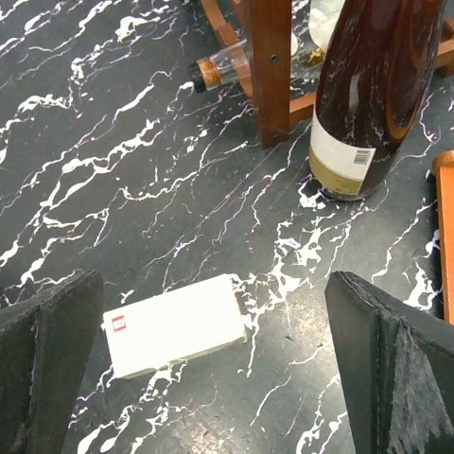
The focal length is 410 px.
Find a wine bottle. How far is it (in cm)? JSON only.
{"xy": [388, 32], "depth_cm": 21.5}
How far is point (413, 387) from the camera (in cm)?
8.2
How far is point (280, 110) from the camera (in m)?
0.37
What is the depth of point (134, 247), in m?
0.40
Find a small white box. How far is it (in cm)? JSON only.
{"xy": [179, 325], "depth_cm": 33.7}
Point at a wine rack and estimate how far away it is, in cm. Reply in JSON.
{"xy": [276, 113], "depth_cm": 37.5}
